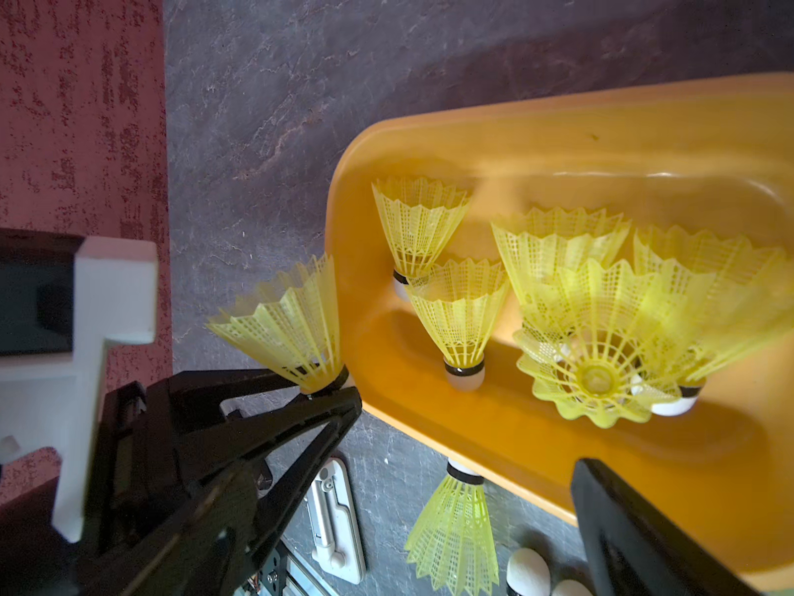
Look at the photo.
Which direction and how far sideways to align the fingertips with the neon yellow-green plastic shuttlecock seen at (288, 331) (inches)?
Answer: Just about 2.4 in to the left.
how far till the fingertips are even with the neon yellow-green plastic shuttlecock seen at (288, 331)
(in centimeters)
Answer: Something like 7.3 cm.
